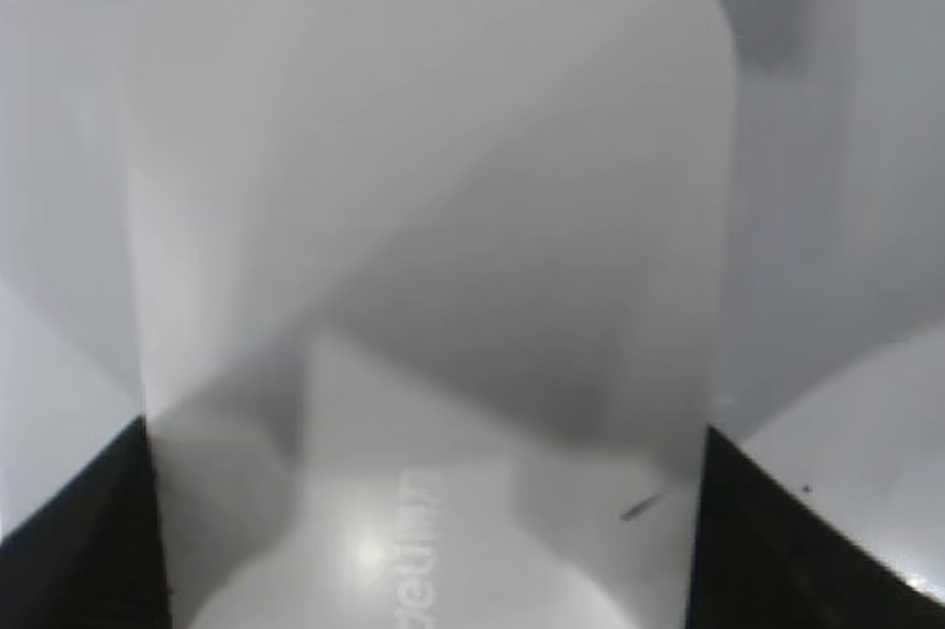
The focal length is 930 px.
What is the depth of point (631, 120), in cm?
9.1
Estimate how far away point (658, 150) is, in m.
0.092
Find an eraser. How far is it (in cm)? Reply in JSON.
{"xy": [425, 237], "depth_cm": 9.6}
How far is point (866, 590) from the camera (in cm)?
7.8
